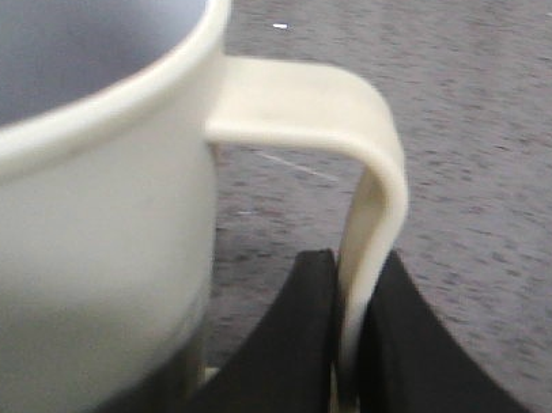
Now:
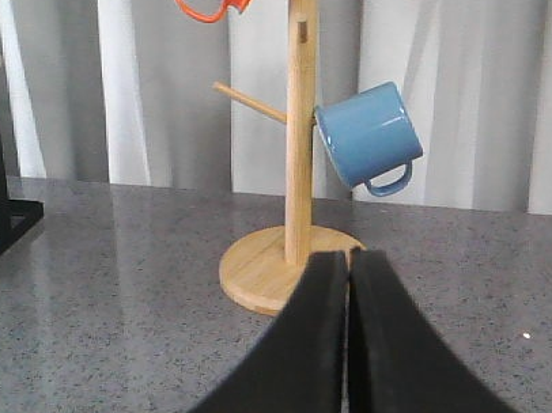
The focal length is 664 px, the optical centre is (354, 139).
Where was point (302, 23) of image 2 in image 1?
out of view
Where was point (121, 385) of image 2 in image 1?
out of view
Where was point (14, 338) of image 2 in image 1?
out of view
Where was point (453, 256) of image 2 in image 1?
out of view
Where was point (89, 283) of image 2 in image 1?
out of view
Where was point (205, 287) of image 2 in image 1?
out of view
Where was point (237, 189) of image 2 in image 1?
out of view
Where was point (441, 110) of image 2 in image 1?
out of view
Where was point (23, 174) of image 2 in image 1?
out of view
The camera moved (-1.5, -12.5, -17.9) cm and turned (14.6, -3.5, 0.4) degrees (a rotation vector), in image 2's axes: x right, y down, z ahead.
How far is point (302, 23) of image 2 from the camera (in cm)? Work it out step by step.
In image 1: out of view, so can't triangulate
Depth by eye ~ 48.2 cm
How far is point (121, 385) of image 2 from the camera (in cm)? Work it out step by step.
In image 1: out of view, so can't triangulate
Depth by eye ~ 43.5 cm
